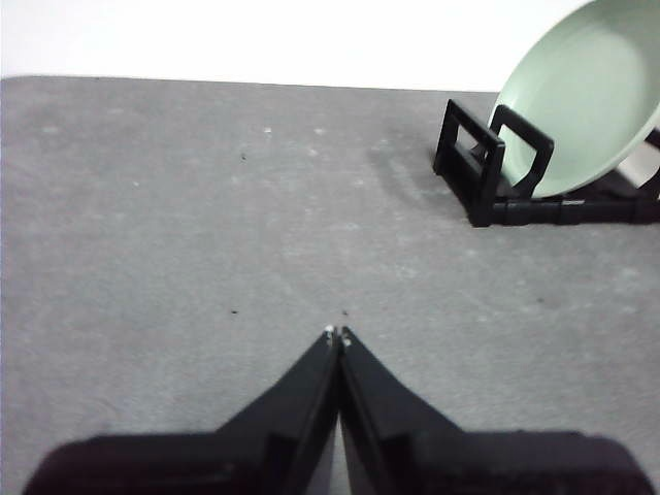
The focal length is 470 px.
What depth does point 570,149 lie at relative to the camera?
1.428 ft

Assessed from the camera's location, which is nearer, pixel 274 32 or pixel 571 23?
pixel 571 23

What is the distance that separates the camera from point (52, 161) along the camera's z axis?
17.63 inches

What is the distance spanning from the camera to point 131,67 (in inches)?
27.05

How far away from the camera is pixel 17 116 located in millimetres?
531

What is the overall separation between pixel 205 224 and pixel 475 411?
24.8 cm

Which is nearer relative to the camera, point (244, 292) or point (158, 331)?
point (158, 331)

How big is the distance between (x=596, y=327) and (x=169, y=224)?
1.067ft

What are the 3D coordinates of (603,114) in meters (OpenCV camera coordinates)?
(0.238, -0.119, 0.421)

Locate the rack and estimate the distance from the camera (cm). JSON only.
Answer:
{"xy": [485, 171], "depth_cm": 40.6}

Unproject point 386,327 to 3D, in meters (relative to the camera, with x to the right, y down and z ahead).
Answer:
(0.031, 0.052, 0.304)

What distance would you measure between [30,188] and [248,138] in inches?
8.82

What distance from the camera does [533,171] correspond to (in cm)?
41.4

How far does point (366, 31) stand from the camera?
712 millimetres

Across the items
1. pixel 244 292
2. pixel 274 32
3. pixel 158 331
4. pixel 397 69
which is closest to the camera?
pixel 158 331

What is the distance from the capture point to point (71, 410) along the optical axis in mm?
235

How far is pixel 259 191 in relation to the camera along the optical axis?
439 mm

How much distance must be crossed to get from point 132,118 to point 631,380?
0.55 metres
